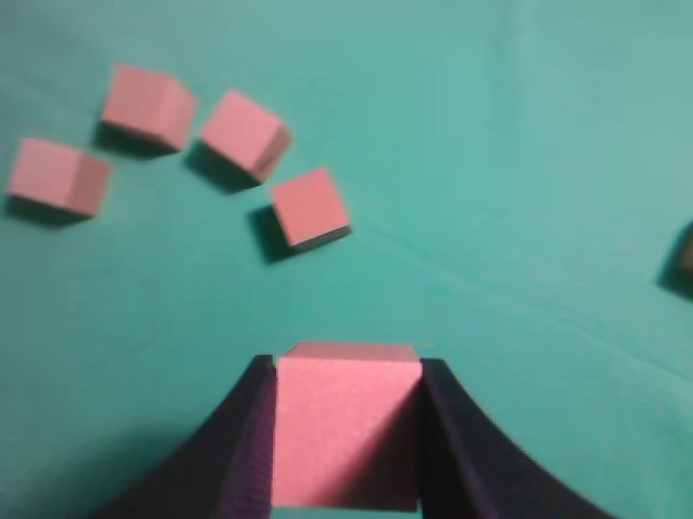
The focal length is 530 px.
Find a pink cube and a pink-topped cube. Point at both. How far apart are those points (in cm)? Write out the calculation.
Pink cube: at (348, 397), depth ≈ 10.9 cm
Pink-topped cube: at (149, 105), depth ≈ 25.9 cm
Gap across the image ≈ 13.7 cm
Depth gap = 25.9 - 10.9 = 15.0 cm
Total distance = sqrt(gap across the image^2 + depth gap^2) = sqrt(13.7^2 + 15.0^2) = 20.3 cm
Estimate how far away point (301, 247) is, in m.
0.261
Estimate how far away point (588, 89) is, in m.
0.279
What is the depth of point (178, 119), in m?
0.277
